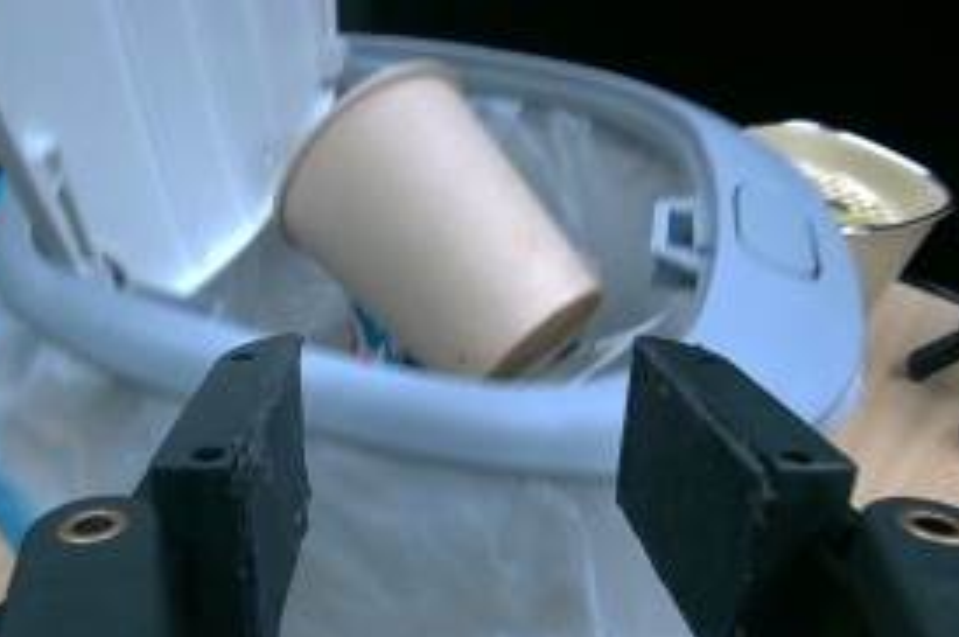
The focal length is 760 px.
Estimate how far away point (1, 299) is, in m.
0.159
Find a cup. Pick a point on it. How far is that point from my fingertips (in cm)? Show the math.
Where the fingertips would meet: at (481, 433), depth: about 11.2 cm
Cup: at (442, 218), depth: about 20.5 cm
Ahead = object depth - fingertip depth = 20.5 - 11.2 = 9.3 cm
Right of the fingertips: about -0.2 cm
Down from the fingertips: about -5.6 cm
Total distance = sqrt(ahead^2 + right^2 + down^2) = sqrt(9.3^2 + (-0.2)^2 + (-5.6)^2) = 10.9 cm
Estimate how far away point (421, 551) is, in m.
0.144
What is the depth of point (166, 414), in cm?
14.7
